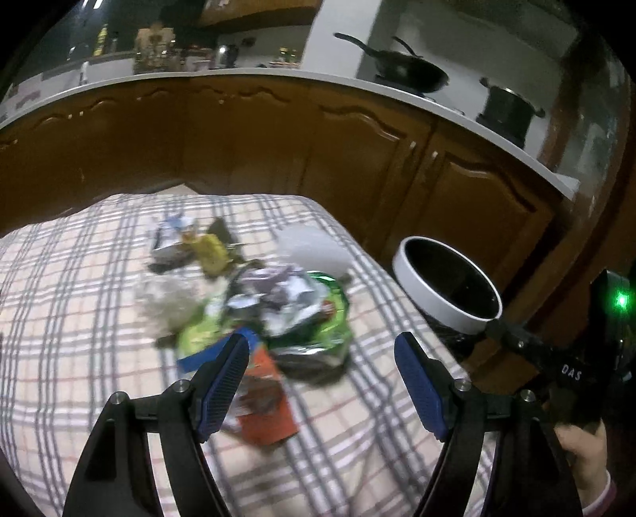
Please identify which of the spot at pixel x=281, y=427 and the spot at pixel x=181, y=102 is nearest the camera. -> the spot at pixel x=281, y=427
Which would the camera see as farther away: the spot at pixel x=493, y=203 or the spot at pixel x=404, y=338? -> the spot at pixel x=493, y=203
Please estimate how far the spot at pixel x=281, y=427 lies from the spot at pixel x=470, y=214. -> 76.3 cm
